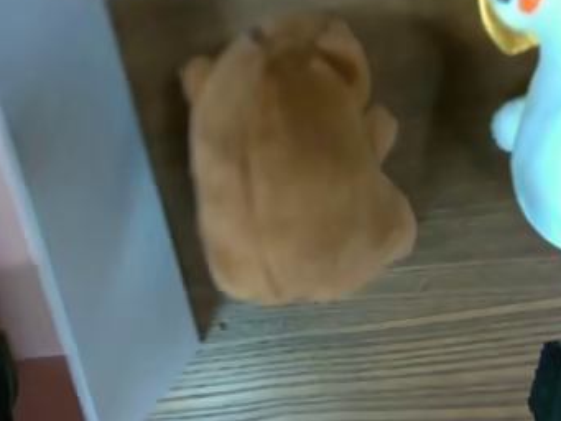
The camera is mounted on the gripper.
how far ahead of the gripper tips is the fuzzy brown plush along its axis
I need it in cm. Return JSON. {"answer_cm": 8.3}
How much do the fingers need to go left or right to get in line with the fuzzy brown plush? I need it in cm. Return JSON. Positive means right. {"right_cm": 0.4}
